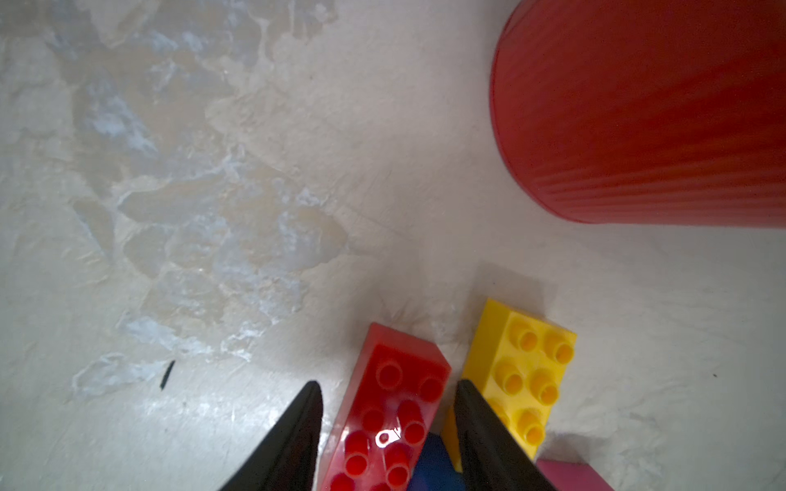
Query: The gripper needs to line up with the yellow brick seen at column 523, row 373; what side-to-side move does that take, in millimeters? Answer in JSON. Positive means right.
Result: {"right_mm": 53}
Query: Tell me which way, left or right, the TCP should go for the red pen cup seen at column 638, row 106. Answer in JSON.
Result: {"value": "right"}
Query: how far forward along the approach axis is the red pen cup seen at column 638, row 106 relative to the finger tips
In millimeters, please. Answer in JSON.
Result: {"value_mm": 10}
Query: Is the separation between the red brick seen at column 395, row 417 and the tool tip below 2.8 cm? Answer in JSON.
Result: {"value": true}
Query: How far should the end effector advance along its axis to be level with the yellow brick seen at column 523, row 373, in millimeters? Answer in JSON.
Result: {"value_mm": 15}
